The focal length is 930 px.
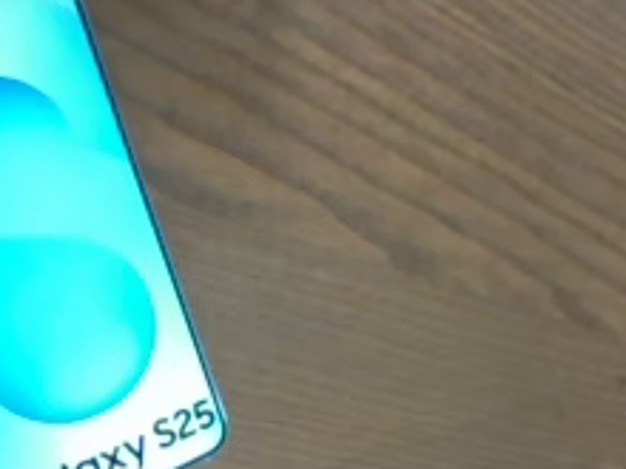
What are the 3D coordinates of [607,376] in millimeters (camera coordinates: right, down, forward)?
(122, 59, 375)

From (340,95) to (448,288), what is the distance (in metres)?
0.08

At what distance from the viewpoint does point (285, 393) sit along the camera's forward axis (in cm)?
29.7

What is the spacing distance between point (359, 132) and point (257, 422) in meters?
0.10

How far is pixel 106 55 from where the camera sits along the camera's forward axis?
27.3 centimetres

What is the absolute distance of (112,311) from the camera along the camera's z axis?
0.26 m

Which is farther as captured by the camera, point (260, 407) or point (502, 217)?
point (502, 217)

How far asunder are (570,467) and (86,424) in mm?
202

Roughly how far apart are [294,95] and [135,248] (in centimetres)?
7.8

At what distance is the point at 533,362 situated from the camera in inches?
13.91

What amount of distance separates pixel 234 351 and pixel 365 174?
7.7cm

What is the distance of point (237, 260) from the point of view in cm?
29.0

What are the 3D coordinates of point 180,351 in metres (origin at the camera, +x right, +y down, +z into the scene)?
(-0.038, 0.034, 0.269)

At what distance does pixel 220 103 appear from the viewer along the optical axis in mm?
291

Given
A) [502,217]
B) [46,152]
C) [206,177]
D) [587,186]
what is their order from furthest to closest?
[587,186] → [502,217] → [206,177] → [46,152]

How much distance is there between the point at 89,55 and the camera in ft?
0.85

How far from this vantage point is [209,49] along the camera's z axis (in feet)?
0.95

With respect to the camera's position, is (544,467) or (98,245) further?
(544,467)

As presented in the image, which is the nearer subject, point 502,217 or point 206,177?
point 206,177

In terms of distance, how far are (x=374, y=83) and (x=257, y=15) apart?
0.05 meters

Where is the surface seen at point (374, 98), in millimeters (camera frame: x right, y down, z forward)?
(22, -46, 321)

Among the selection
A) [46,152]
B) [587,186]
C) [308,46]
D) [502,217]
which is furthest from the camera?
[587,186]

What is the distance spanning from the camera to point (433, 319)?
329 mm
